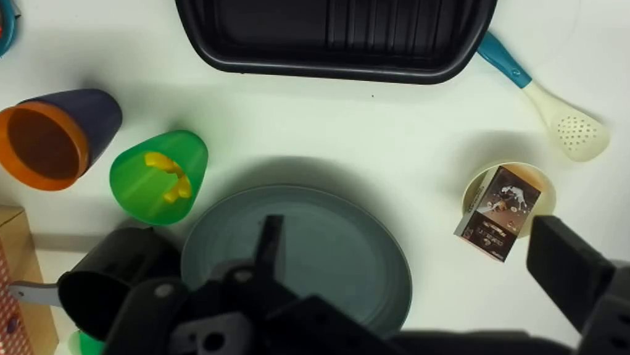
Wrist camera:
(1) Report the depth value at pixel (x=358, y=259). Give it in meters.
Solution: around 0.496 meters
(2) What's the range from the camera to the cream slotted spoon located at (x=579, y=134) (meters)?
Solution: around 0.405 meters
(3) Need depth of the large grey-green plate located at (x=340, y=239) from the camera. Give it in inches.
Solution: around 19.2 inches
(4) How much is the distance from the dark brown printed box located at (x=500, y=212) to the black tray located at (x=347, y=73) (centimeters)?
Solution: around 18.5 centimeters
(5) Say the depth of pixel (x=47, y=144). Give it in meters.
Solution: around 0.428 meters
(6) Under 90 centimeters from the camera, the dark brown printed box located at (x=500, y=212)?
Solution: yes
